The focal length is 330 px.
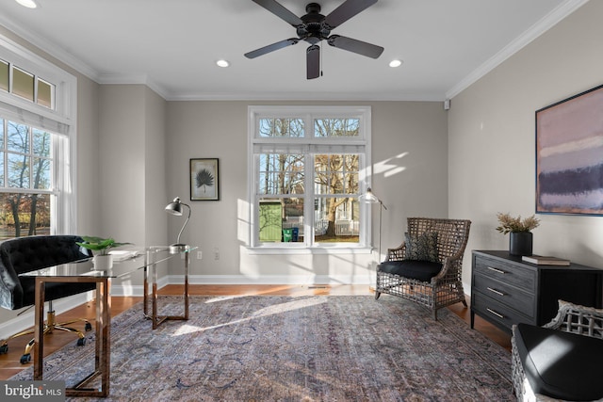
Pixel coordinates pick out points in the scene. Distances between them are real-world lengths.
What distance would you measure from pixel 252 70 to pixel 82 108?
2.03 m

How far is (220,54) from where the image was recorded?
351 cm

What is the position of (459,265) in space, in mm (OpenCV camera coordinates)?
(1751, 711, 3660)

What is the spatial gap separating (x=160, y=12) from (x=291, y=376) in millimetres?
3018

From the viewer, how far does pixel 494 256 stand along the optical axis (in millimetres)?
2785

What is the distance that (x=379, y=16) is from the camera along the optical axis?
279 centimetres

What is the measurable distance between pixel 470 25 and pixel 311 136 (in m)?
2.40

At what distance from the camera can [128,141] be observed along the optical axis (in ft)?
13.6

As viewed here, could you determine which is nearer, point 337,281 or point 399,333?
point 399,333

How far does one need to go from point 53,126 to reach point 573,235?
491 centimetres

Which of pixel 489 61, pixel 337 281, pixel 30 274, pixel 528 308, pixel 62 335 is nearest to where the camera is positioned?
pixel 30 274

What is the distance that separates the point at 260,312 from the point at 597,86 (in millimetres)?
3455

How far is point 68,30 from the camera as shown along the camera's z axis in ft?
10.0

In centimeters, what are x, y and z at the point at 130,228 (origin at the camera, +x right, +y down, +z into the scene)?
(-213, 34, 411)

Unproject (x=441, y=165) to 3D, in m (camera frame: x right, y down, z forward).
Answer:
(2.03, -0.52, 4.79)

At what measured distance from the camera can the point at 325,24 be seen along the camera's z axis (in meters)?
2.49

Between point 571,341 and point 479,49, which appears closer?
point 571,341

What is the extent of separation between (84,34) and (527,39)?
4156 millimetres

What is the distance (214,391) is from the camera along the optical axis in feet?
6.77

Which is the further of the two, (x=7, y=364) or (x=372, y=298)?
(x=372, y=298)

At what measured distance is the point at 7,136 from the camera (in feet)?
9.80

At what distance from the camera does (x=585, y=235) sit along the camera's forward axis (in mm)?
2486

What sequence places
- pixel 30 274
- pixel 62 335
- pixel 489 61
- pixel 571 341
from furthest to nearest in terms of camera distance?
pixel 489 61 > pixel 62 335 > pixel 30 274 > pixel 571 341
